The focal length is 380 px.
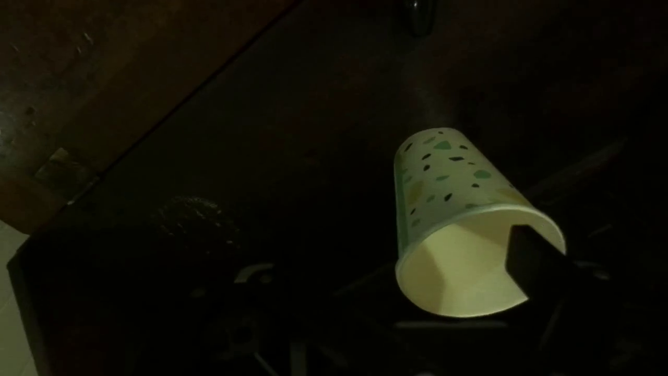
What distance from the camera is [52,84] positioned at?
9.77 inches

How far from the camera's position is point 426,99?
263mm

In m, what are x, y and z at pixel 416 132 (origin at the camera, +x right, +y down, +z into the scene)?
(0.058, -0.042, 0.278)

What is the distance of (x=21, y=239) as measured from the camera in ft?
1.079

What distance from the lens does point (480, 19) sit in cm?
23.3

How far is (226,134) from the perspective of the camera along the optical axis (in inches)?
10.76

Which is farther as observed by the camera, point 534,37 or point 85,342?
point 85,342

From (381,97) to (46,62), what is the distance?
8.42 inches

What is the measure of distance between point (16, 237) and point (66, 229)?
5.0cm

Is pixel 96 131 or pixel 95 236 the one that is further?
pixel 95 236

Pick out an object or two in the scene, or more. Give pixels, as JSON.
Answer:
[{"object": "white tapered cup", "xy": [454, 198]}]

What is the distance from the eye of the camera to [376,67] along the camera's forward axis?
0.249m

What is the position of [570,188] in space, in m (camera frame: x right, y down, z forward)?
(0.191, -0.001, 0.313)

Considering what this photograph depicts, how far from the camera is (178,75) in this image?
247 mm

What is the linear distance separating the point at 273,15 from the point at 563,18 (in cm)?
17.6

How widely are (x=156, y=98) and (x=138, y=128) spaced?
0.029 m

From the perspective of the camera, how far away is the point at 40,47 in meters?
0.234

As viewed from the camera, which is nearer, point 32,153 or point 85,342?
point 32,153
